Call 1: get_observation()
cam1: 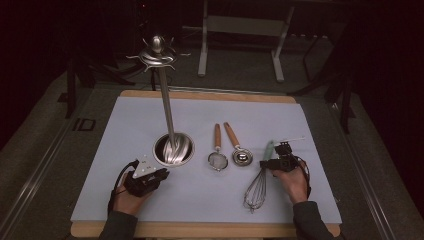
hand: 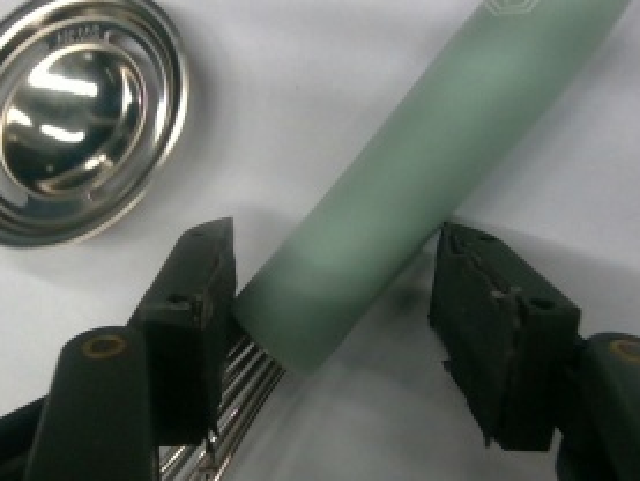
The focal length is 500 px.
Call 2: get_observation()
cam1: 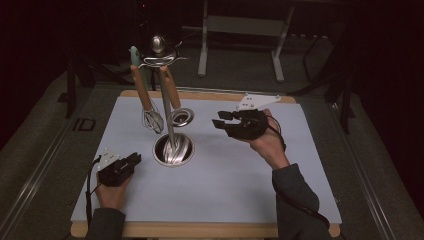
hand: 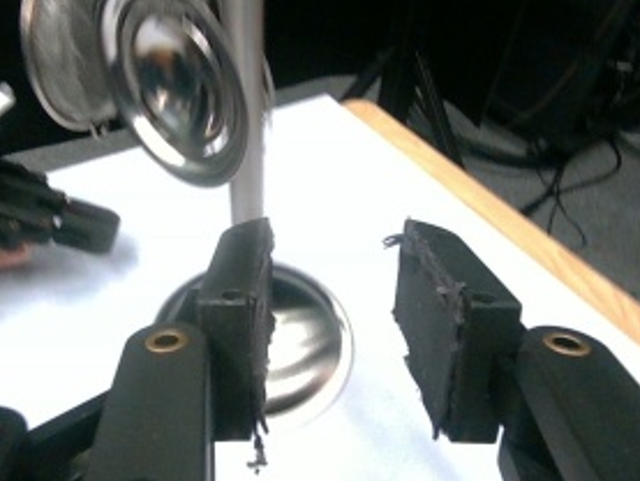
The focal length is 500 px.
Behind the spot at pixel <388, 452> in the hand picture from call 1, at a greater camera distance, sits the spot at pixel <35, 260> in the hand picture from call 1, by two centimetres.
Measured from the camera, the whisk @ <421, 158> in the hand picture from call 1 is ten centimetres away.
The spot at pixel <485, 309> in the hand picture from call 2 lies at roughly seven centimetres from the camera.
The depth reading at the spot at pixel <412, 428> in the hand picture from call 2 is thirty-three centimetres.
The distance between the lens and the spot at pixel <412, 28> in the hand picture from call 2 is one hundred forty-eight centimetres.
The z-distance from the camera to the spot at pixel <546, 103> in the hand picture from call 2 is one hundred forty-seven centimetres.
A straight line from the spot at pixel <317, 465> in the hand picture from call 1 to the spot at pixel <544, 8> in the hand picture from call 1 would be eleven centimetres long.
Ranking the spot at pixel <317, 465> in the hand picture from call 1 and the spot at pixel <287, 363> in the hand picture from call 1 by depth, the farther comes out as the spot at pixel <317, 465> in the hand picture from call 1.
